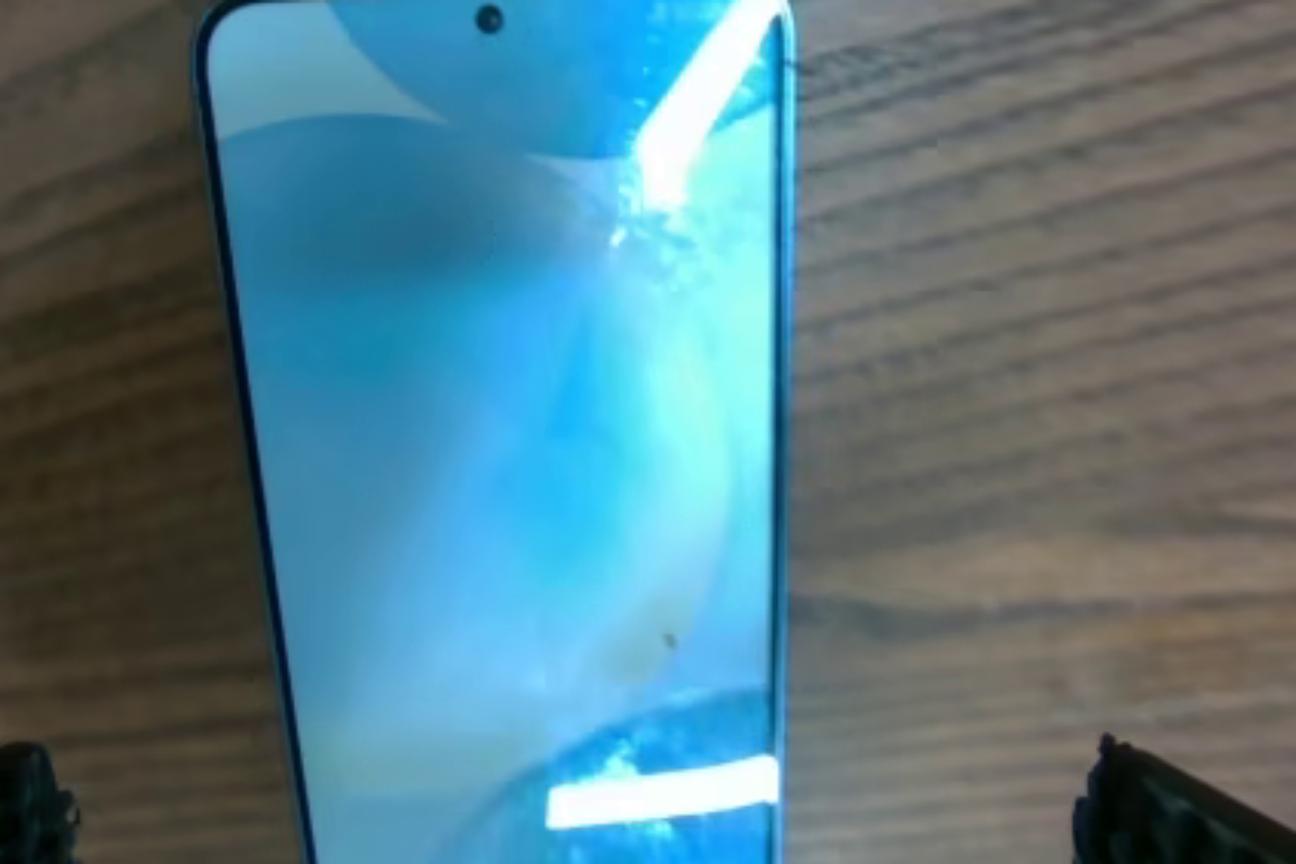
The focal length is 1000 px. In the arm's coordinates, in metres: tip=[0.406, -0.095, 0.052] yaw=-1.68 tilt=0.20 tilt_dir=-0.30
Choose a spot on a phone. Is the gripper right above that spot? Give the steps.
Phone: at (500, 133)
Where the gripper would land: (528, 599)
Gap right in the image ~ -0.004 m
Gap up in the image ~ 0.064 m
Image right, in the arm's axes = (cos(yaw), sin(yaw)) = (cos(-1.68), sin(-1.68)) = (-0.109, -0.994)
Image up, in the arm's axes = (-sin(yaw), cos(yaw)) = (0.994, -0.109)
Move = gap right * image right + gap up * image up = -0.004 * (-0.109, -0.994) + 0.064 * (0.994, -0.109) = (0.064, -0.003) m
Goal = tip + move = (0.406, -0.095) + (0.064, -0.003) = (0.470, -0.098) m
Distance to move = sqrt(0.064**2 + (-0.003)**2) = 0.064 m
Lined up (within 0.02 m)? 0.064 >= 0.02, so no
